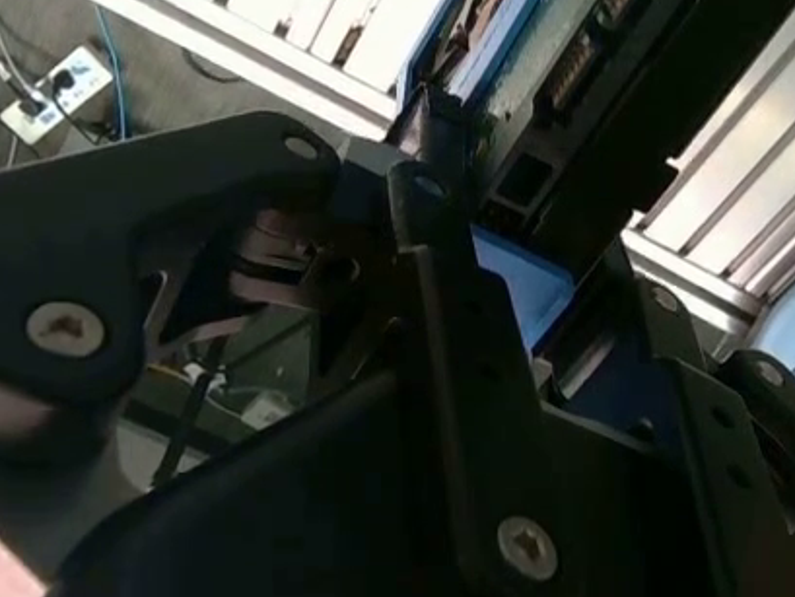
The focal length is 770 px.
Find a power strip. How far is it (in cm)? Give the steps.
Position in the image: (94, 78)
Opposite edges: (42, 80), (75, 118)
Apparent size = √((75 - 42)² + (118 - 80)²) = 50 px
True size ≈ 8.5 cm
Depth = focal length · true size / apparent size = 770 · 8.5 / 50 = 130.9 cm
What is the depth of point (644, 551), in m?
0.080
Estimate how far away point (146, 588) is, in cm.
5.5
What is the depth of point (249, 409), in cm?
178.4
